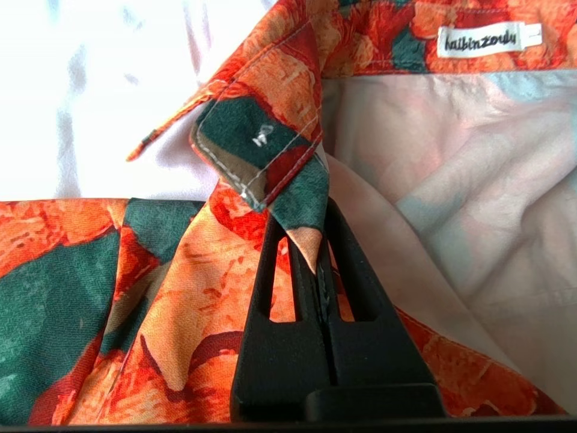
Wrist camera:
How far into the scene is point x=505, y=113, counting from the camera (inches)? 8.2 in.
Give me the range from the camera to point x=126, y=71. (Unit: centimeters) 17.5 cm.
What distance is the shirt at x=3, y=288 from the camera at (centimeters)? 13.6 cm.
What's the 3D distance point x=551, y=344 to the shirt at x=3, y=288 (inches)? 8.5 in.
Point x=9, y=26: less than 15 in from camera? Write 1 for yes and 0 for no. 1
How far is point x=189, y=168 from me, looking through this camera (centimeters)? 16.3 cm.
